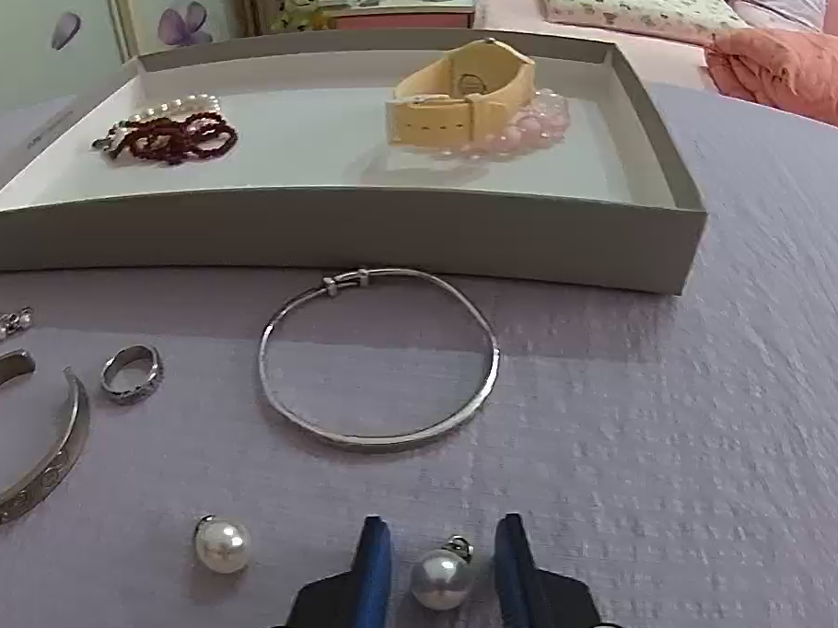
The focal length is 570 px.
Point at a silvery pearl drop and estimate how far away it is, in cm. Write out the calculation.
Pixel: (442, 583)
Edges: (425, 554), (466, 595)
Span in pixels = sqrt((466 - 425)^2 + (595 - 554)^2) = 58 px
True span: about 1.3 cm
Depth = focal length * true span / span in pixels = 570 * 1.3 / 58 = 12.8 cm
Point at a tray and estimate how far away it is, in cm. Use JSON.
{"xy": [315, 241], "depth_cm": 18.1}
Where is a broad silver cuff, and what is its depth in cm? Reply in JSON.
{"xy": [3, 517], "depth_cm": 12.7}
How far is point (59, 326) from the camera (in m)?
0.180
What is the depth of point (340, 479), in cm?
14.1
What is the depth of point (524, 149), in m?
0.248
